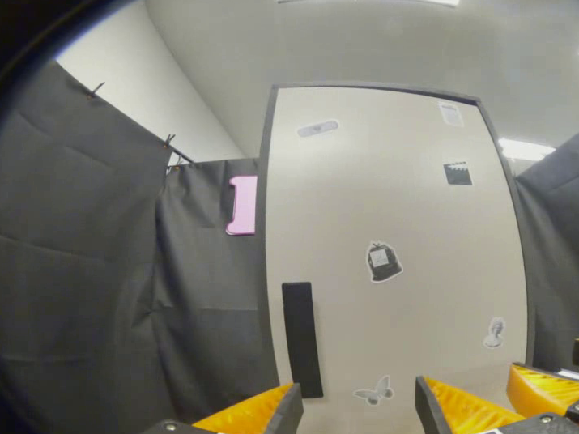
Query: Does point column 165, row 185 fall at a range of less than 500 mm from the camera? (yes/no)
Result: no
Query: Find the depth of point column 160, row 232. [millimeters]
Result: approximately 1065 mm
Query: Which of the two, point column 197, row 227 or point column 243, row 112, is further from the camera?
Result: point column 243, row 112
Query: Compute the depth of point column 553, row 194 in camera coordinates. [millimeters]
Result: approximately 640 mm
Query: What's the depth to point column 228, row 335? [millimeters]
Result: approximately 865 mm
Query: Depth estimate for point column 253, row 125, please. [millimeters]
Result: approximately 2615 mm
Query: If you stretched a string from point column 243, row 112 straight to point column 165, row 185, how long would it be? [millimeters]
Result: approximately 1577 mm
